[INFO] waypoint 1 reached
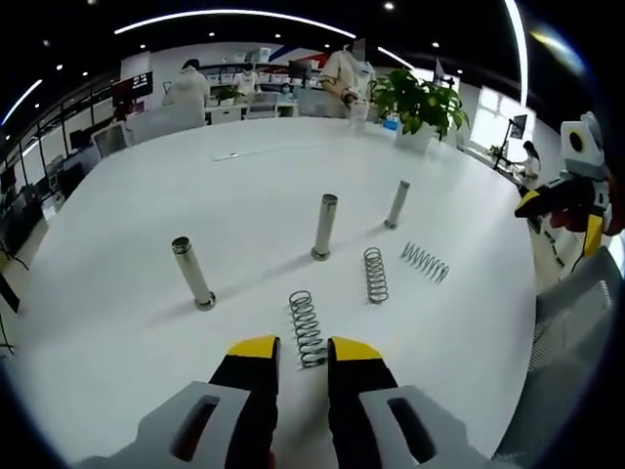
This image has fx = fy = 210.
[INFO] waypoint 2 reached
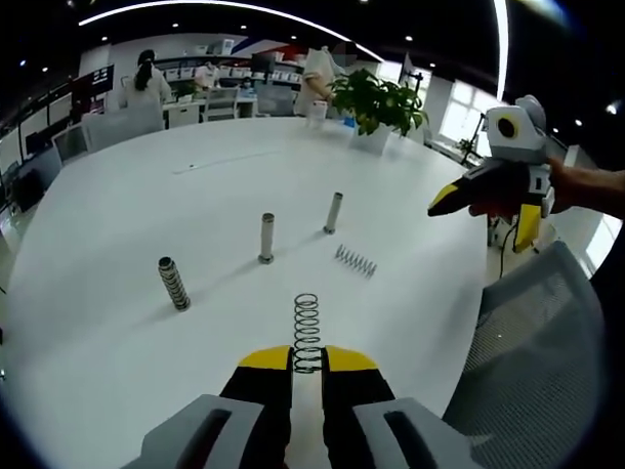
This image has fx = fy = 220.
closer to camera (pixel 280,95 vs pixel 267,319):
pixel 267,319
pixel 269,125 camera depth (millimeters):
903
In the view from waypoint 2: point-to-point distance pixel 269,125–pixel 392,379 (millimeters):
1022
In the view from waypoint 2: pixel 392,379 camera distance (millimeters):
150
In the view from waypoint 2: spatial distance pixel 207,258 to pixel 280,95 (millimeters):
2725
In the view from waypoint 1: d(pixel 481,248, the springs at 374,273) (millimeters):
197
